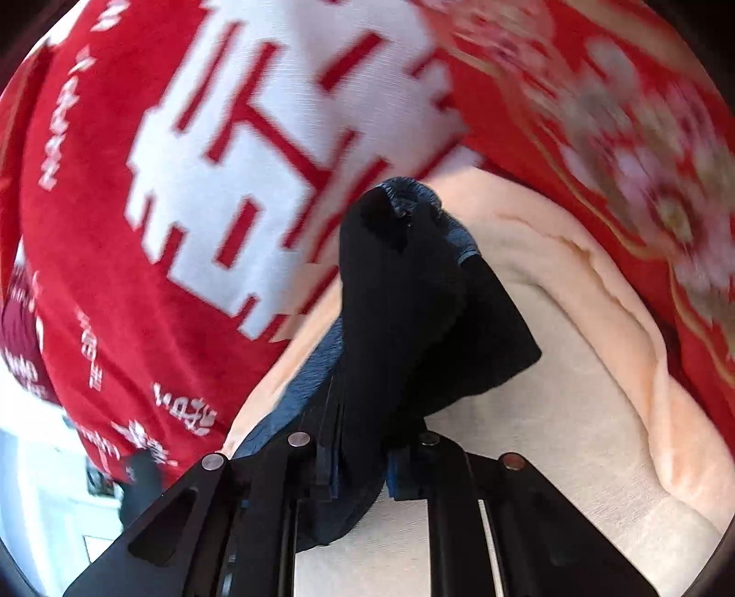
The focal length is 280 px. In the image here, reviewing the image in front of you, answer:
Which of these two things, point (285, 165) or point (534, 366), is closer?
point (534, 366)

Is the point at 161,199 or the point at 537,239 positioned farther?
the point at 161,199

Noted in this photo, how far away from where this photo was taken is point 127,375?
15.57 inches

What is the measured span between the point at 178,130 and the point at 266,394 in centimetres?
34.1

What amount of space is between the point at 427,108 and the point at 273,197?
0.505 feet

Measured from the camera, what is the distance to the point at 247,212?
223 mm

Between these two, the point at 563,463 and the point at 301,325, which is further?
the point at 301,325

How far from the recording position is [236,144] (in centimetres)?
18.8

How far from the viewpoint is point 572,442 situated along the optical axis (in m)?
0.112

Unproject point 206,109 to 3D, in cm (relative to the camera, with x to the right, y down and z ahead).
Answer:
(-13.1, -17.1, 16.6)

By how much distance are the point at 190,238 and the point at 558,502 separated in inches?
12.05

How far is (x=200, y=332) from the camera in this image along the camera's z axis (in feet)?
0.980

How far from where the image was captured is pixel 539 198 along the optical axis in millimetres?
161

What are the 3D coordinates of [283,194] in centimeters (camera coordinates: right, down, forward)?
(-6.6, -10.0, 21.8)

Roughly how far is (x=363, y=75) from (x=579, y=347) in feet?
0.796

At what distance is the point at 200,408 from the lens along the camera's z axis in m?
0.407

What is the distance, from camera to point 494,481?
61 mm

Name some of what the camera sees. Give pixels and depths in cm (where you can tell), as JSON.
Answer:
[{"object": "pants", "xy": [414, 312]}, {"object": "peach-coloured blanket", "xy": [574, 322], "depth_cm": 13.0}]
